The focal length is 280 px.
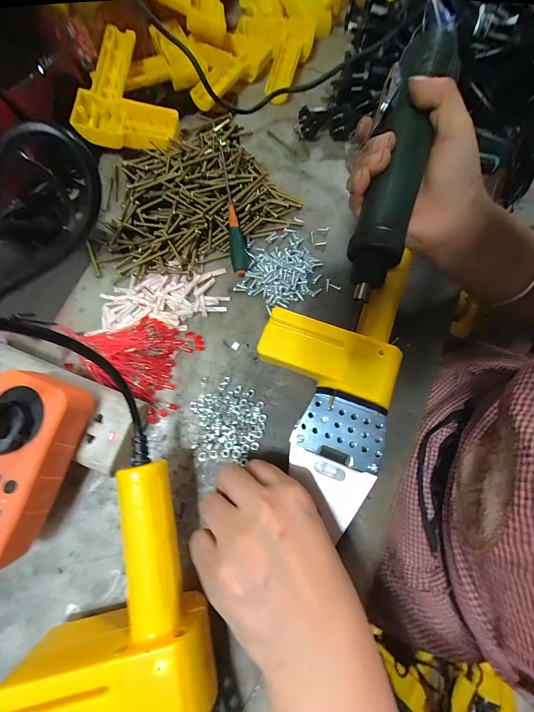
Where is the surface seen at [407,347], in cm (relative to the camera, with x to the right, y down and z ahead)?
(13.7, -0.8, 27.3)

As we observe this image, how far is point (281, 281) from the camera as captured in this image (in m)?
0.29

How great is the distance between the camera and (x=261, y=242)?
0.32 metres

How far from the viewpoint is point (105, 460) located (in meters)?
0.22

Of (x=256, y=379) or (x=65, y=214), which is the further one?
(x=65, y=214)

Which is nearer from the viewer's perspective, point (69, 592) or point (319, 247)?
point (69, 592)

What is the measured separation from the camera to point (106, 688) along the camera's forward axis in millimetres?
154

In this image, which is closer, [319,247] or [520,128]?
[319,247]

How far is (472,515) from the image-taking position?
0.696 feet

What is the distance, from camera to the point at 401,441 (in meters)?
0.24

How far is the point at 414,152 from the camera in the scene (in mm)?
226

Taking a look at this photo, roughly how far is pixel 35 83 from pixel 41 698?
21.70 inches

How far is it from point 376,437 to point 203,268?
0.24m

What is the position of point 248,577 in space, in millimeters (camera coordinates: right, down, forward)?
(-9, 111, 140)

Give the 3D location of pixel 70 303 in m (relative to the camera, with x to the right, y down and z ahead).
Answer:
(-0.208, -0.055, 0.296)

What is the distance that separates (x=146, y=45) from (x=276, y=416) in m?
0.53

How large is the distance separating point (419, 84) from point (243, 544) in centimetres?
31.5

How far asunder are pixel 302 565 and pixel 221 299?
23.1 cm

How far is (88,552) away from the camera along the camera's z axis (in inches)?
8.74

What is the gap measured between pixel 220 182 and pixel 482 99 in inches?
13.15

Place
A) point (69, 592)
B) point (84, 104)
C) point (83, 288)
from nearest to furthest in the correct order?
point (69, 592), point (83, 288), point (84, 104)

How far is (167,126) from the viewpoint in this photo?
0.35 meters

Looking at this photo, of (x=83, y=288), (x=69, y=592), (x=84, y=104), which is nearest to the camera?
(x=69, y=592)
